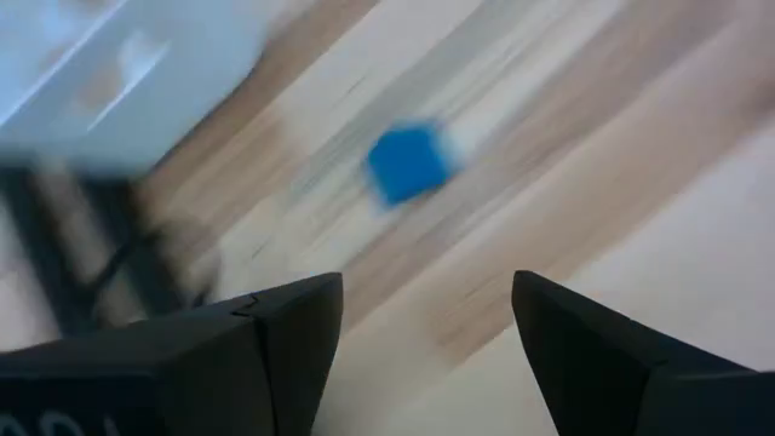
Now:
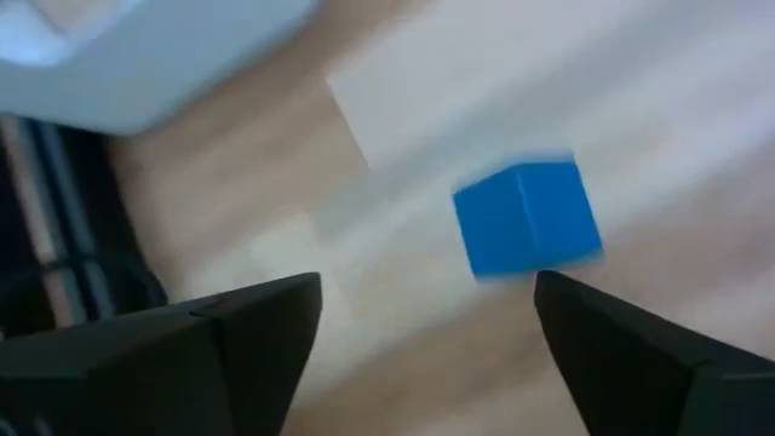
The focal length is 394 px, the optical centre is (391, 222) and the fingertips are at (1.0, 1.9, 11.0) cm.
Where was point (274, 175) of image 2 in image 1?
[247, 175]
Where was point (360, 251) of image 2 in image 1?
[311, 211]
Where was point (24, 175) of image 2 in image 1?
[73, 212]
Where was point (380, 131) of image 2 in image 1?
[313, 131]
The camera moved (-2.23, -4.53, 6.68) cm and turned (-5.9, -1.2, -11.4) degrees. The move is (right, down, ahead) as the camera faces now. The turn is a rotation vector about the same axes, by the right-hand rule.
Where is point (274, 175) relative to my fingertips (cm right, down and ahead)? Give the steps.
In image 1: (247, 175)
Lens distortion: small
Corrected for the turn = (247, 175) rotated by (5.9, 1.2, 11.4) degrees = (270, 107)
Shift in y = 107 − 175 = -68 px
Pixels from centre = 107 − 222 = -115 px
Depth = (focal length × move down − pixels from centre × move ahead) ÷ shift = (394 × (-4.53) − (-115) × 6.68) ÷ (-68) = (-1784.82 − (-768.2)) ÷ (-68) = -1016.62 ÷ (-68) = 15.0 cm
Right of the camera = (x − centre x) × depth ÷ focal length = (274 − 391) × 15.0 ÷ 394 = -4.5 cm
Down from the camera = (y − centre y) × depth ÷ focal length = (175 − 222) × 15.0 ÷ 394 = -1.8 cm
Offset = (right, down, depth) − fingertips = (-4.5, -1.8, 15.0) − (1.0, 1.9, 11.0) = (-5.5, -3.7, 4.0) cm
Would closing now pinch that exact spot? no
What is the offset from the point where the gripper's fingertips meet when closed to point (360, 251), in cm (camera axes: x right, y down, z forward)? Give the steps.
In image 1: (311, 211)
Lens distortion: small
Corrected for the turn = (311, 211) rotated by (5.9, 1.2, 11.4) degrees = (327, 156)
Shift in y = 156 − 251 = -95 px
Pixels from centre = 156 − 222 = -66 px
Depth = (focal length × move down − pixels from centre × move ahead) ÷ shift = (394 × (-4.53) − (-66) × 6.68) ÷ (-95) = (-1784.82 − (-440.88)) ÷ (-95) = -1343.94 ÷ (-95) = 14.1 cm
Right of the camera = (x − centre x) × depth ÷ focal length = (360 − 391) × 14.1 ÷ 394 = -1.1 cm
Down from the camera = (y − centre y) × depth ÷ focal length = (251 − 222) × 14.1 ÷ 394 = 1.0 cm
Offset = (right, down, depth) − fingertips = (-1.1, 1.0, 14.1) − (1.0, 1.9, 11.0) = (-2.1, -0.9, 3.1) cm
Would closing now pinch that exact spot? no
